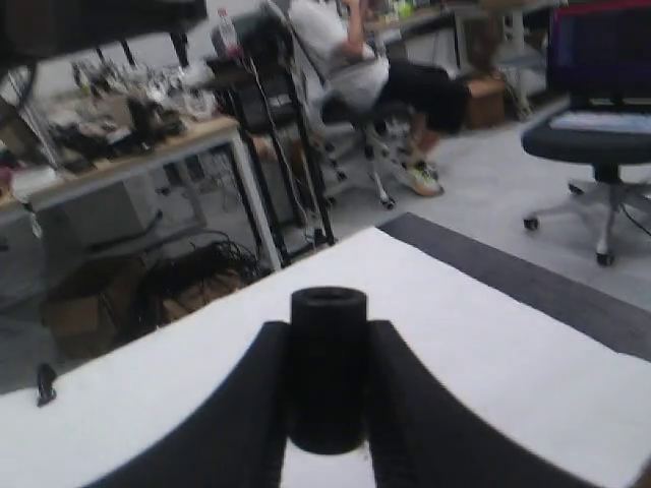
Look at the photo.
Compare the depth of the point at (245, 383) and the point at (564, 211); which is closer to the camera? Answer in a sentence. Comparing the point at (245, 383) with the point at (564, 211), the nearer to the camera is the point at (245, 383).
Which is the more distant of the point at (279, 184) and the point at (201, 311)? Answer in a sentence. In this photo, of the point at (279, 184) and the point at (201, 311), the more distant one is the point at (279, 184).
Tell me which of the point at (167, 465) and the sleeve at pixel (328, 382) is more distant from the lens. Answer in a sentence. Comparing the point at (167, 465) with the sleeve at pixel (328, 382), the object at greater depth is the sleeve at pixel (328, 382).
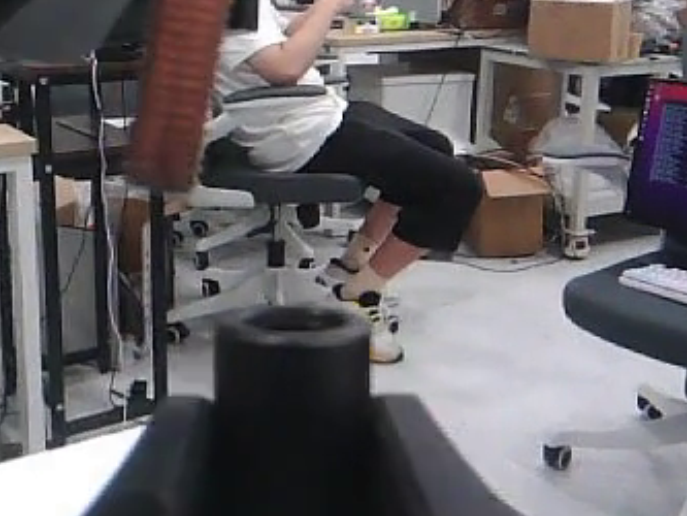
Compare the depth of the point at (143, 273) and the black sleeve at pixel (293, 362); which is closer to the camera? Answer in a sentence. Comparing the point at (143, 273) with the black sleeve at pixel (293, 362), the nearer to the camera is the black sleeve at pixel (293, 362).
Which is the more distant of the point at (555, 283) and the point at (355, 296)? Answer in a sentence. In this photo, of the point at (555, 283) and the point at (355, 296), the more distant one is the point at (555, 283).
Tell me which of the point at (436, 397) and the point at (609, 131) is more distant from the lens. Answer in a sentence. Comparing the point at (436, 397) with the point at (609, 131), the object at greater depth is the point at (609, 131).
